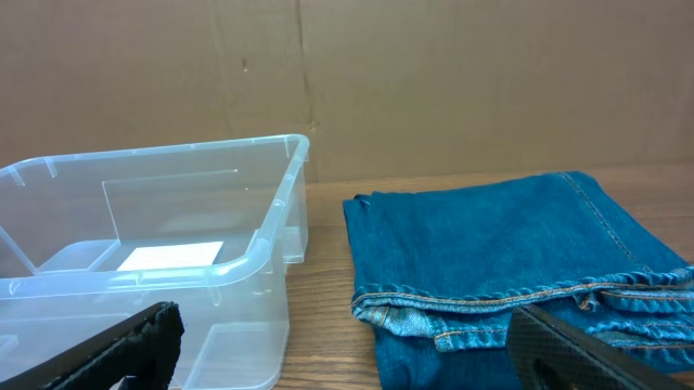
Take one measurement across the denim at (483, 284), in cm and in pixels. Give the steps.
Physical size ~ 26.1 cm
Opposite edges: (352, 298), (686, 264)
Size in pixels = sqrt((686 - 352)**2 + (298 - 264)**2) = 336 px
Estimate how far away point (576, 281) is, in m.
0.265
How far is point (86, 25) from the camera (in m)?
0.566
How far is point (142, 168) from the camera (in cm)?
46.5
